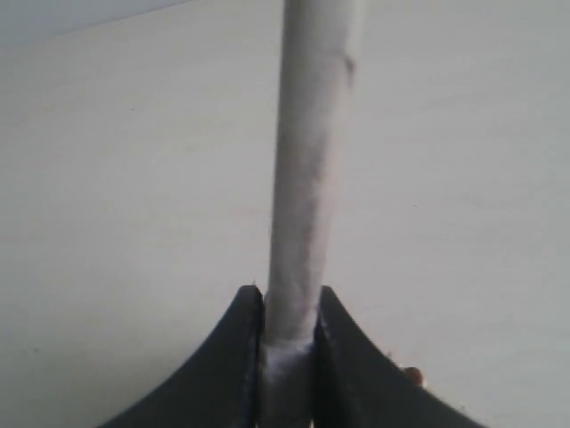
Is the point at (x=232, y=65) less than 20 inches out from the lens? Yes.
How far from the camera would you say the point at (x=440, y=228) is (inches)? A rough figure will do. Somewhere near 9 inches.
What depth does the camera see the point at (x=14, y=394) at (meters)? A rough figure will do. Around 0.24 meters.
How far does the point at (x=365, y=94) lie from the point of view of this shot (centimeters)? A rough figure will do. Maybe 29 centimeters.
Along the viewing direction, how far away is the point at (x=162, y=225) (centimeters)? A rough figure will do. Approximately 28 centimeters.
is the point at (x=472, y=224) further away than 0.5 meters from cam No.
